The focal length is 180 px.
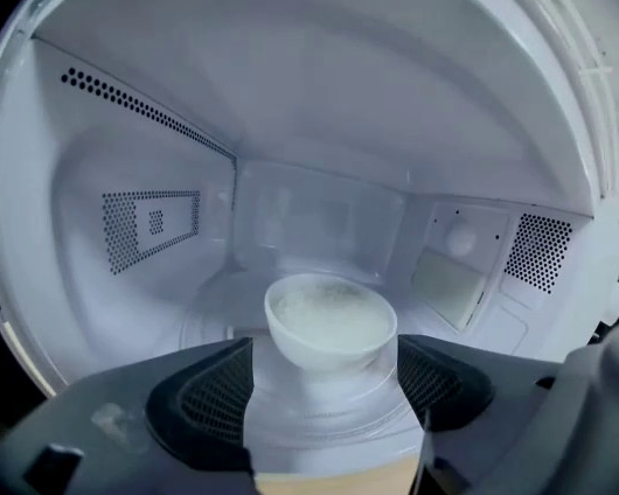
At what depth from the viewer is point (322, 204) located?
274mm

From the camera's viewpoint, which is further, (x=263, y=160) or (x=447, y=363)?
(x=263, y=160)

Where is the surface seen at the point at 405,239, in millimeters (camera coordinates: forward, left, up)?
(278, -166, 14)

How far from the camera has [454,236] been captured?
0.181 m

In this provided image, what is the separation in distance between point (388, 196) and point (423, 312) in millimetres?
192

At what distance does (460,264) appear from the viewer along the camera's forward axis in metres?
0.166

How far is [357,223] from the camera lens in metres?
0.288

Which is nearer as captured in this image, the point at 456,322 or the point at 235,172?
the point at 456,322

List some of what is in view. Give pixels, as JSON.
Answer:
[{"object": "white bowl", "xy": [332, 322]}]

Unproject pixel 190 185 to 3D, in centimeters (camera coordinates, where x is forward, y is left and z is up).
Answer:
(16.0, 12.2, 6.4)

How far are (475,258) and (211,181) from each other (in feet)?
1.041

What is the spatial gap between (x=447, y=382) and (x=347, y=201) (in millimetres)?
263

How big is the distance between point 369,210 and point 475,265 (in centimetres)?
17.9

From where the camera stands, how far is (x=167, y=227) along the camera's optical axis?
13.9 cm

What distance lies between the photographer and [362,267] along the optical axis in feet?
1.027

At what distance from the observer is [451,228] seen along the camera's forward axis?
189 millimetres

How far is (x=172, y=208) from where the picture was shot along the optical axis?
140 mm
